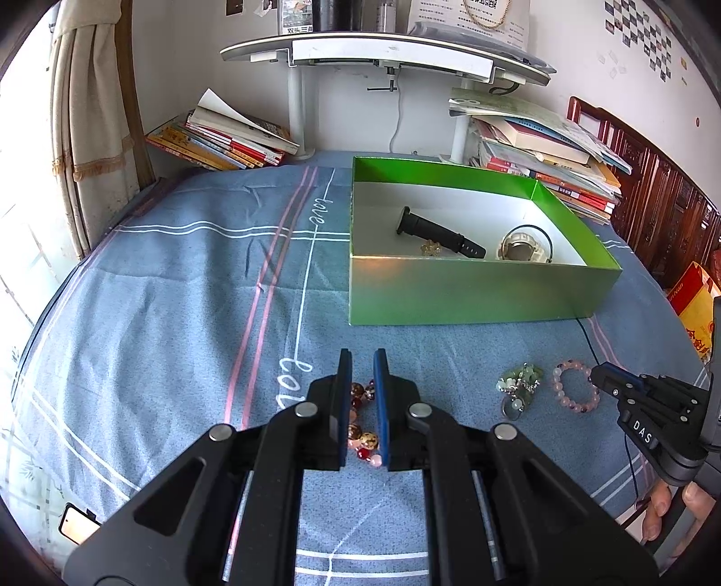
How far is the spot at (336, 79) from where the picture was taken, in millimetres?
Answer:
481 mm
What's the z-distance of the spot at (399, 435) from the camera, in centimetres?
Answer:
7.2 cm
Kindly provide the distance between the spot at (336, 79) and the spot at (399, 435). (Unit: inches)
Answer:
25.4 in
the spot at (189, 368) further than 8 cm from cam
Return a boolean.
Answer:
True
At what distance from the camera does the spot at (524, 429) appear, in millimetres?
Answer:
162 mm
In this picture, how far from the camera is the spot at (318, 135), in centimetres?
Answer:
57.6 cm
